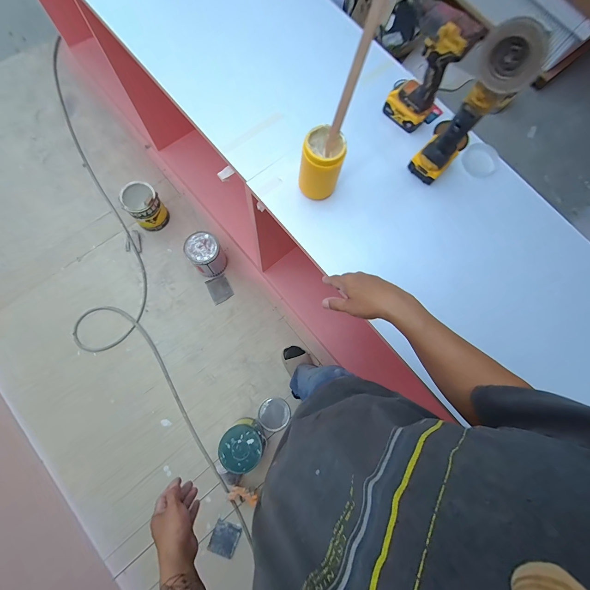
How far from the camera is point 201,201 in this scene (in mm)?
1505

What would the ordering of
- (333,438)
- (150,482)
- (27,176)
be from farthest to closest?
1. (27,176)
2. (150,482)
3. (333,438)

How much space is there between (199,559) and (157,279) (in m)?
1.219

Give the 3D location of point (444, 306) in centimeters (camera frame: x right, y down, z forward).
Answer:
(54.0, 4.1, 101.2)

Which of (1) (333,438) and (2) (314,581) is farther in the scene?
(1) (333,438)

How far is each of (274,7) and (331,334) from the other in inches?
48.08

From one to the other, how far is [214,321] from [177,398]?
0.392m

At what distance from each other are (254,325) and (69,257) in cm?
100.0

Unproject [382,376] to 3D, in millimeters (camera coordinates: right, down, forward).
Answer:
(400, 373, 1276)

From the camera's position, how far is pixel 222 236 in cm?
148.1

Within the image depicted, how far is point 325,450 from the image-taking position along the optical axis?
0.340 metres

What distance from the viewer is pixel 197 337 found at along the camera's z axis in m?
1.384

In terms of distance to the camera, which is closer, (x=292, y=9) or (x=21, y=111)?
(x=292, y=9)

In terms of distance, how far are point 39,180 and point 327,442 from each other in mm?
1986

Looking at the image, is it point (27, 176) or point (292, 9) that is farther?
point (27, 176)

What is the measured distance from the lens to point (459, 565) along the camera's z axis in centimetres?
16.7

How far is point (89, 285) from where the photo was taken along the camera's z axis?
1.400 meters

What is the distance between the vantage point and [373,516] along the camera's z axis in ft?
0.743

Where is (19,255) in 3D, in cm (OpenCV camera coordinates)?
(-138.8, -20.1, 141.3)

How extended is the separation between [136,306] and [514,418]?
148.5 centimetres

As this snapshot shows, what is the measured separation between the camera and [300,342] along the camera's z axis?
55.27 inches

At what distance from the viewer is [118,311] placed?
136.6cm

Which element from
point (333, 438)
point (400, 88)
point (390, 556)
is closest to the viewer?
point (390, 556)
